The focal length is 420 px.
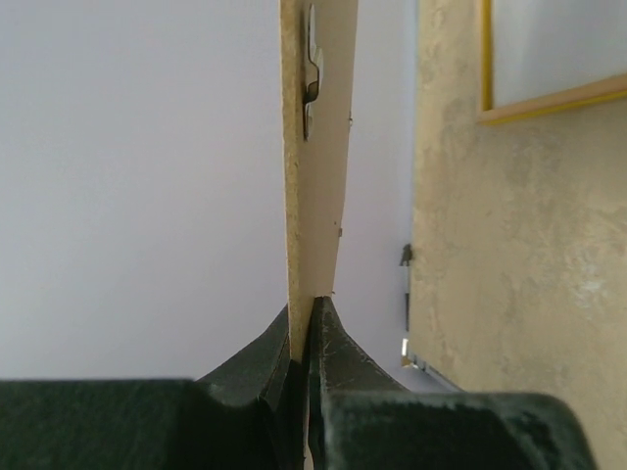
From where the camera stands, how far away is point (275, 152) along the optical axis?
0.675 meters

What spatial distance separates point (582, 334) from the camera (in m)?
0.445

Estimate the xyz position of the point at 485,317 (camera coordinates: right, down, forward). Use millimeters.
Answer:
(245, 118, 588)

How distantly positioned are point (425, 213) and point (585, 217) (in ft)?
0.957

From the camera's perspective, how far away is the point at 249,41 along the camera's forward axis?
24.98 inches

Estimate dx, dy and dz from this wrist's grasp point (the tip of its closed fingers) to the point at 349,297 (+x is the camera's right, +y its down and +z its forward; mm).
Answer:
(66, 87, 617)

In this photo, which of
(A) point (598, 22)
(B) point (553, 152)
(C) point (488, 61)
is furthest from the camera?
(C) point (488, 61)

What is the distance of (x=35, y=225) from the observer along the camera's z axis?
0.594 metres

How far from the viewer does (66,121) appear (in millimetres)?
583

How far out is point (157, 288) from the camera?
656 millimetres

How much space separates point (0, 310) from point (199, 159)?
1.138 ft

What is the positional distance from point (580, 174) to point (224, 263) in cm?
50.5

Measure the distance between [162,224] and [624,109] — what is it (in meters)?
0.593

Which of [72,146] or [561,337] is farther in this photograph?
[72,146]

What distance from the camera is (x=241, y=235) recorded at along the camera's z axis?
681mm

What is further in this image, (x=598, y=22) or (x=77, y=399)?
(x=598, y=22)

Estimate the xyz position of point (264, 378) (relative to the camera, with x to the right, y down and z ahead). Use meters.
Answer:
(-0.009, 0.027, 0.081)

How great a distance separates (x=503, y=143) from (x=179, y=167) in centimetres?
45.7

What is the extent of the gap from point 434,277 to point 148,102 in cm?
51.5

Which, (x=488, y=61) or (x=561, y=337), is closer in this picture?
(x=561, y=337)

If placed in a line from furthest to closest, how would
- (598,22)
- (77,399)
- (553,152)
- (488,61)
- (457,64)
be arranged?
(457,64) > (488,61) > (553,152) > (598,22) > (77,399)

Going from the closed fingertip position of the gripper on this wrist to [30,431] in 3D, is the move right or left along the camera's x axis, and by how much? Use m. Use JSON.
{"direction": "left", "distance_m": 0.020}

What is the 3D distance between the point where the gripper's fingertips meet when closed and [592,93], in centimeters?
41.8

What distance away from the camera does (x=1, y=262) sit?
0.590 m

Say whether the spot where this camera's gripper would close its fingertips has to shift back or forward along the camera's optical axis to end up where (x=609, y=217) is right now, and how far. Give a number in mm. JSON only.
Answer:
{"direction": "forward", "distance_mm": 260}

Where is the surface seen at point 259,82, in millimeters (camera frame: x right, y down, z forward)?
(-83, -233, 649)

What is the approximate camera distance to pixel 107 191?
0.613 m
